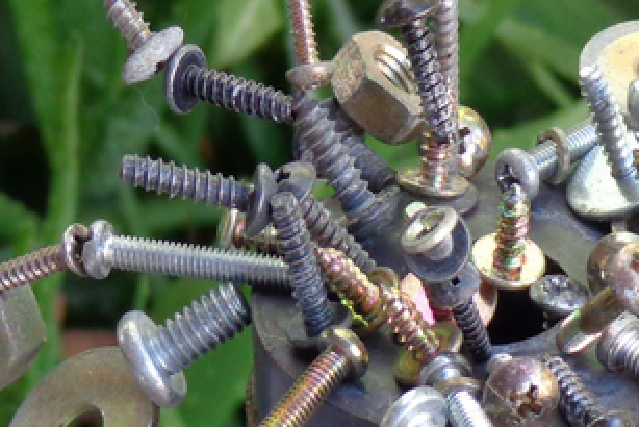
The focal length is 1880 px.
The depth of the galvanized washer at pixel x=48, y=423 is 0.21 meters.
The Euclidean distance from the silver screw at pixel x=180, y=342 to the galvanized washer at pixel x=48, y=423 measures 0.02 meters.
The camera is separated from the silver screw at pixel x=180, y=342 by 0.21 meters.
